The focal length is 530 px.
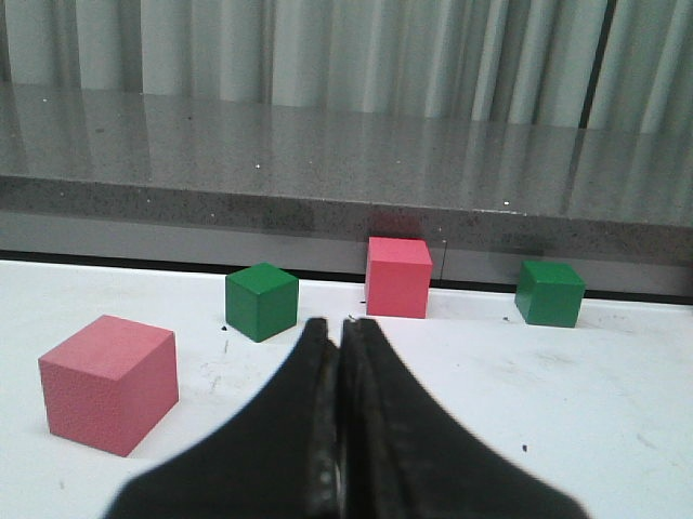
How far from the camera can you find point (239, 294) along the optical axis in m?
0.467

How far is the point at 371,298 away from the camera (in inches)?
20.47

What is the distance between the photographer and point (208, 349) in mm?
456

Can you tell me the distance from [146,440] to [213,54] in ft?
3.083

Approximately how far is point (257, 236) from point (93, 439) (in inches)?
10.95

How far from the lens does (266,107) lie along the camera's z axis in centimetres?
109.3

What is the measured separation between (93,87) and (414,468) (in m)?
1.241

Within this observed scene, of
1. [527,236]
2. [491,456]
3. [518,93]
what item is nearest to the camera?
[491,456]

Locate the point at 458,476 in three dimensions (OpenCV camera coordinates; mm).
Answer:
(13, 28, 62)

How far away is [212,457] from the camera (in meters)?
0.064

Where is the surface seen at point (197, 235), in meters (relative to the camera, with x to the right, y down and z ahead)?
(-0.163, 0.000, 0.580)

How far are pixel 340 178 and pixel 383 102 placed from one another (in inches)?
22.20

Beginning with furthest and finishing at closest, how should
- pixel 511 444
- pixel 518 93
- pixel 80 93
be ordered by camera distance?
pixel 518 93, pixel 80 93, pixel 511 444

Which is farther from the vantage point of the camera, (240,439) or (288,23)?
(288,23)

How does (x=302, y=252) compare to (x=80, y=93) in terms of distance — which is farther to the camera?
(x=80, y=93)

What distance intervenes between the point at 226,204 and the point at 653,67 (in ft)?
3.256

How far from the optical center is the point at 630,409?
16.59 inches

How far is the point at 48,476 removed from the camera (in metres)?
0.322

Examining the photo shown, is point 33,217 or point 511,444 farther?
point 33,217

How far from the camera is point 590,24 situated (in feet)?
3.523

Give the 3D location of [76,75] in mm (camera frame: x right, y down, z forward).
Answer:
(-582, -345, 1151)

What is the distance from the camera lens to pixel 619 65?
1.107m

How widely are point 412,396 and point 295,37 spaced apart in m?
1.092
